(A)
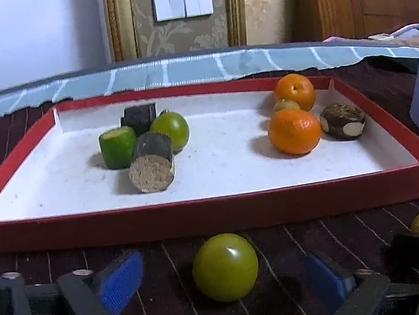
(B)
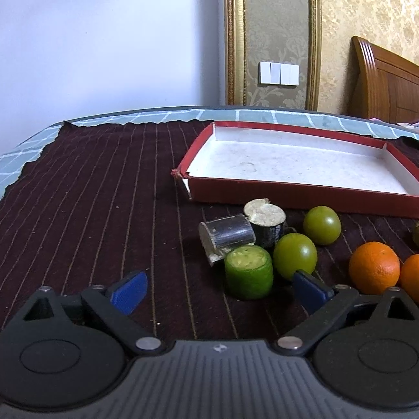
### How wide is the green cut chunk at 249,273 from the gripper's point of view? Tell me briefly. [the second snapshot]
3.1 cm, roughly.

